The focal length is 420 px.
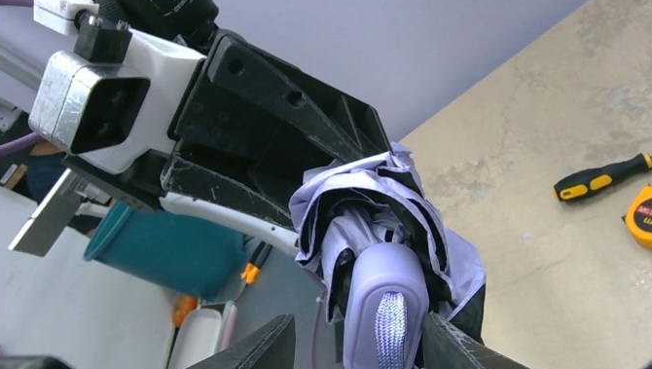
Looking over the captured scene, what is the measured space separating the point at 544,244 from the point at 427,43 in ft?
1.311

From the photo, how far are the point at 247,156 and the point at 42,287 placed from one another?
2690 mm

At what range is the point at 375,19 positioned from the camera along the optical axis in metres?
0.690

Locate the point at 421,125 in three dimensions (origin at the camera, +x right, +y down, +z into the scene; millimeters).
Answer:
(181, -111, 786)

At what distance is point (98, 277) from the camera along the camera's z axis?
104.30 inches

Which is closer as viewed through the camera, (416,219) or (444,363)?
(444,363)

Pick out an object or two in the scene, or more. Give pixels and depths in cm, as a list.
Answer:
- lavender handle (388,298): 13.8 cm
- yellow-black screwdriver (624,169): 43.0 cm

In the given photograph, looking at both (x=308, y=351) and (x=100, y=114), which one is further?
(x=308, y=351)

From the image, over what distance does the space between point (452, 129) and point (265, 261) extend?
49.4cm

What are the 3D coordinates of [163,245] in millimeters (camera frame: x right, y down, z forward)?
(-342, 131, 917)

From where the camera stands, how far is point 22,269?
94.62 inches

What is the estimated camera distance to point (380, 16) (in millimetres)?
685

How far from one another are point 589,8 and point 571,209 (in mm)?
360

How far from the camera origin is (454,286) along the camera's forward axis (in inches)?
6.16

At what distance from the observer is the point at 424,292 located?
141mm

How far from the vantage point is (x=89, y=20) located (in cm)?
19.6

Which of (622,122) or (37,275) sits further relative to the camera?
(37,275)

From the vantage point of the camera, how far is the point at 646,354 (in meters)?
0.342
